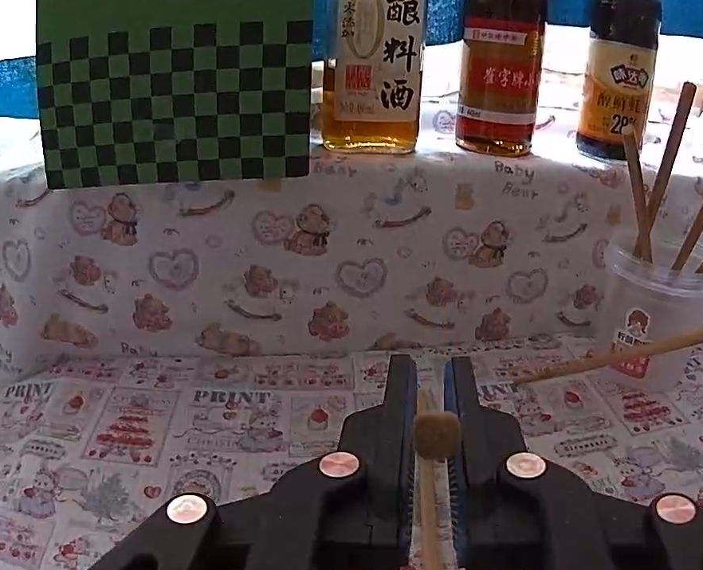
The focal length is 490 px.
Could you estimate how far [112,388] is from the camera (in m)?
0.324

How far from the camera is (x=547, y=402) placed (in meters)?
0.315

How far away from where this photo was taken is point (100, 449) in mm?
269

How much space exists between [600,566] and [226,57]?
0.896ft

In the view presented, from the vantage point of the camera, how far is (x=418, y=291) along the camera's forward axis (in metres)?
0.359

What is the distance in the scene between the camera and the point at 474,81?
329mm

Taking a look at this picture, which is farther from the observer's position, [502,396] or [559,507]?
[502,396]

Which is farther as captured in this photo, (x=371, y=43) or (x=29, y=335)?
(x=29, y=335)

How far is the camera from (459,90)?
13.71 inches

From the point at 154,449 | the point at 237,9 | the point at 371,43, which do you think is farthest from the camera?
the point at 371,43

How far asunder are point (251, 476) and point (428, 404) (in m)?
0.132

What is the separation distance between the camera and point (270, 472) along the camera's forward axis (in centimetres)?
26.6

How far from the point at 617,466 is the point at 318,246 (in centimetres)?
24.3

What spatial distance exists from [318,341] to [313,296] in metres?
0.039

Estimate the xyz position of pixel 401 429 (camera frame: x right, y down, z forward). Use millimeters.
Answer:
(9, 29, 95)

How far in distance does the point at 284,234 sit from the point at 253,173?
56 millimetres

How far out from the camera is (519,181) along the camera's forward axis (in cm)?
32.6

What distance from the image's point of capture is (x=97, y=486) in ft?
0.794

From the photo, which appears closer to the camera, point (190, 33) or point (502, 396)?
point (190, 33)

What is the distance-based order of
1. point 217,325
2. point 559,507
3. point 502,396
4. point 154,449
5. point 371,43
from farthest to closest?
point 217,325
point 502,396
point 371,43
point 154,449
point 559,507

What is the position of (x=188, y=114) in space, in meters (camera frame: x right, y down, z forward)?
(-0.096, -0.095, 0.259)

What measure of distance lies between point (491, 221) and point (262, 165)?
166mm

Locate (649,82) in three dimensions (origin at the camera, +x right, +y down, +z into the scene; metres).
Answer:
(0.233, -0.160, 0.311)
